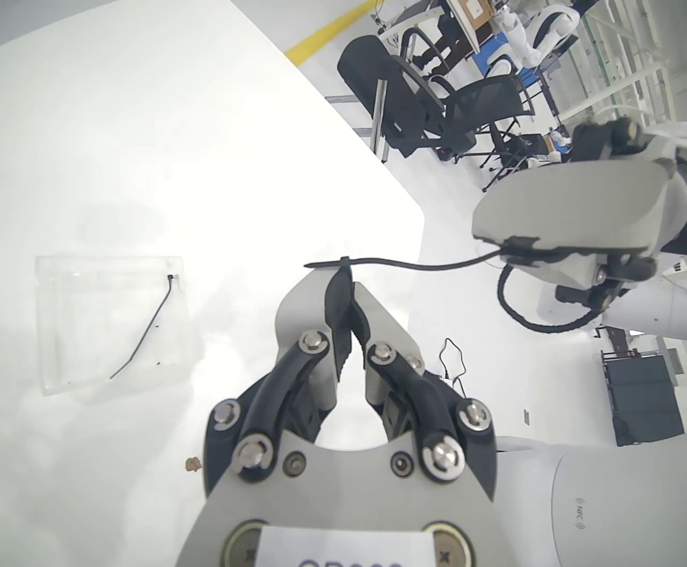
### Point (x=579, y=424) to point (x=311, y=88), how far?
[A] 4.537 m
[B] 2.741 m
A

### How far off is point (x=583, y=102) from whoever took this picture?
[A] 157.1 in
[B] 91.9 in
A

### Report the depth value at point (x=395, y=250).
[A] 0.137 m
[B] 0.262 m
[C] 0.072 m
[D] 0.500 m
D

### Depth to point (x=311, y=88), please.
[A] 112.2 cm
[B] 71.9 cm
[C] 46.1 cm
C

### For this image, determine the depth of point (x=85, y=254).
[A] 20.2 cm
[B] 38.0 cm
A

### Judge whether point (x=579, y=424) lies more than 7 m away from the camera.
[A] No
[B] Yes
A

